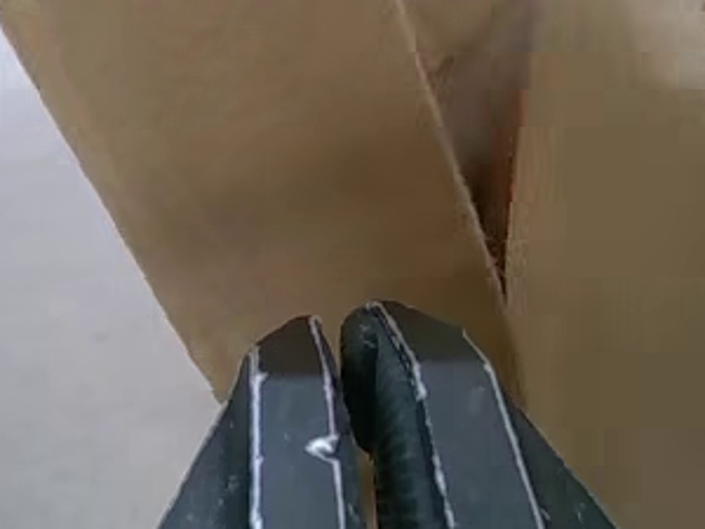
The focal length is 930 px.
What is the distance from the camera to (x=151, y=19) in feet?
0.322

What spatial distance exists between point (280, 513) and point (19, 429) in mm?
182

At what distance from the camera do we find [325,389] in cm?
7.7

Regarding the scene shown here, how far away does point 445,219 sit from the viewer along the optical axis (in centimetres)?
11.7

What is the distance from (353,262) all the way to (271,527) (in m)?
0.058

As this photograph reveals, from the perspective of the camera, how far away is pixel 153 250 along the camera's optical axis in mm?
117

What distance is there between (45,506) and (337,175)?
0.139 meters

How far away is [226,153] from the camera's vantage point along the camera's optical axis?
110 millimetres

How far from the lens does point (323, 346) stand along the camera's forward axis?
3.28 inches

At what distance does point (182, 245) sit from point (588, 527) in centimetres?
6.5

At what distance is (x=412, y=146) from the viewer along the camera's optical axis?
0.366ft

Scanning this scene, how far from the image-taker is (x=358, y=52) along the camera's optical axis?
105 mm

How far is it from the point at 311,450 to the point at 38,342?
0.194 metres

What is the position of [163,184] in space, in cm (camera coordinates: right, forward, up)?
(-2.3, 11.2, 1.0)

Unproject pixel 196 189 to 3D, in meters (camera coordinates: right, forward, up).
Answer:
(-0.019, 0.112, 0.009)

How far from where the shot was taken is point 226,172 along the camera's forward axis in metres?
0.111

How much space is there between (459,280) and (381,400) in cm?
4.4

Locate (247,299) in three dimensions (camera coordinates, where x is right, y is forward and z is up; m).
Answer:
(-0.014, 0.118, -0.005)
